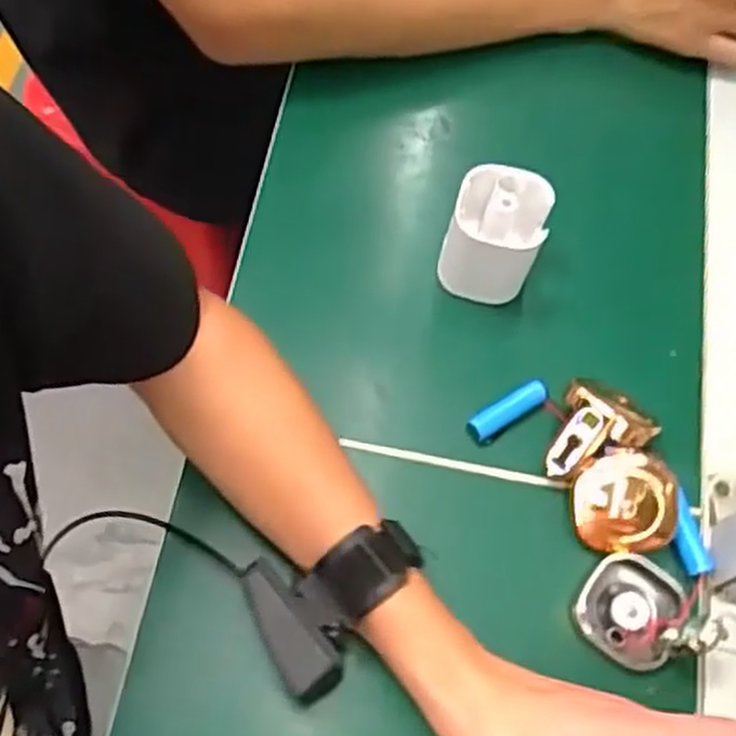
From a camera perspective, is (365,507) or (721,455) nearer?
(365,507)

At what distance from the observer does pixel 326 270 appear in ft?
2.011

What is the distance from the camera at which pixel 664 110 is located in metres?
0.624

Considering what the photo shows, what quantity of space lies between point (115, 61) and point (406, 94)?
245mm

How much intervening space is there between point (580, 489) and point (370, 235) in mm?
238

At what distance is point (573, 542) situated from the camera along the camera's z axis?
0.481 meters

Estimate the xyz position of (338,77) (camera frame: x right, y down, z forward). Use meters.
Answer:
(-0.022, -0.205, 0.611)

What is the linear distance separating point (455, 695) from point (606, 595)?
130mm

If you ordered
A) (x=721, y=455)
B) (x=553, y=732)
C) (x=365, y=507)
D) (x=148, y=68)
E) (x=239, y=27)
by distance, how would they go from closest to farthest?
(x=553, y=732), (x=365, y=507), (x=721, y=455), (x=239, y=27), (x=148, y=68)

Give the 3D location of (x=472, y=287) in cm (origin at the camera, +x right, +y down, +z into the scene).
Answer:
(6.4, -4.9, 53.7)

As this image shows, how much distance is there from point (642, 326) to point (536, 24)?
0.239 metres

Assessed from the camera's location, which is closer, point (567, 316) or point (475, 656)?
point (475, 656)

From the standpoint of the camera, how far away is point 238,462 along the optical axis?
0.436 m

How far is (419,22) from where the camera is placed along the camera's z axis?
0.612 meters

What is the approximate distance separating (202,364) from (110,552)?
0.880 metres

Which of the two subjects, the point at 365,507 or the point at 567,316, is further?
the point at 567,316

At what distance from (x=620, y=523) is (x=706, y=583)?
5.4 cm

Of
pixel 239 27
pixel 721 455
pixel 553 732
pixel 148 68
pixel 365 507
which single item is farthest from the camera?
pixel 148 68

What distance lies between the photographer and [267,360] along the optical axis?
0.442 m

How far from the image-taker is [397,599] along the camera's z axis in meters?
0.393

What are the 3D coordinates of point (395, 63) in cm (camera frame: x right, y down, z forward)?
(1.8, -22.0, 63.0)

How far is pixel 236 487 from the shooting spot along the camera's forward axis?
0.443 metres

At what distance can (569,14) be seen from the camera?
0.628 metres
